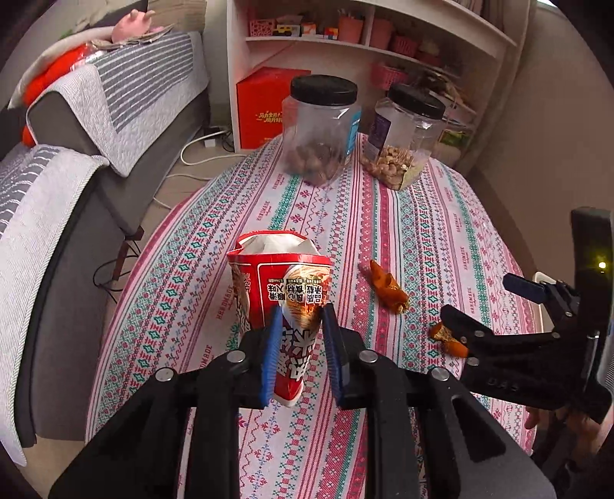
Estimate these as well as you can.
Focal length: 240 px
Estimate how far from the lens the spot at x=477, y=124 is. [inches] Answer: Close to 26.3 in.
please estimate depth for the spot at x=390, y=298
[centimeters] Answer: I'd say 24.7 cm.
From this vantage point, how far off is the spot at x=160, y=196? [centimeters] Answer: Roughly 67.4 cm from the viewpoint.
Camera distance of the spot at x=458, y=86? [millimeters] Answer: The depth is 702 mm.
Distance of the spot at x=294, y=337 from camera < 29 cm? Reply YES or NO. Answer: YES
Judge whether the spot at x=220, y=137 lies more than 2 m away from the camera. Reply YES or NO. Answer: NO
